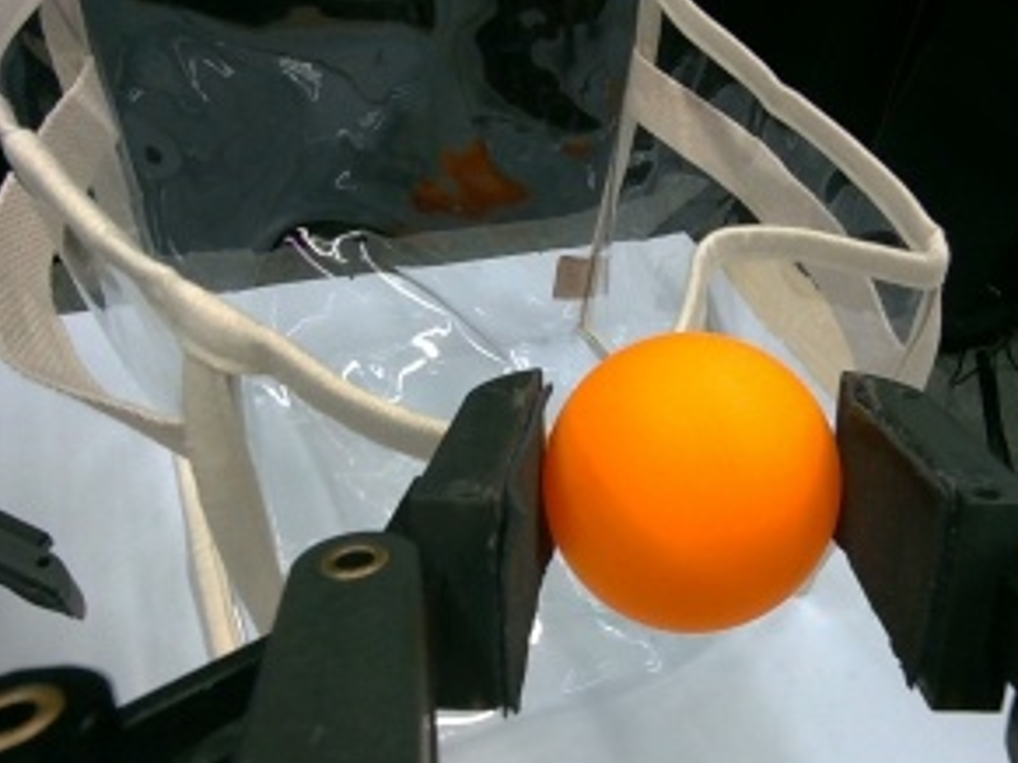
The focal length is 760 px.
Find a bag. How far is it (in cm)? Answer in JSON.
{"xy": [386, 187], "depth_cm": 37.9}
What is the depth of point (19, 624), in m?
0.280
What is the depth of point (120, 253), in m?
0.131
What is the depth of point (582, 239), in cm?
43.6
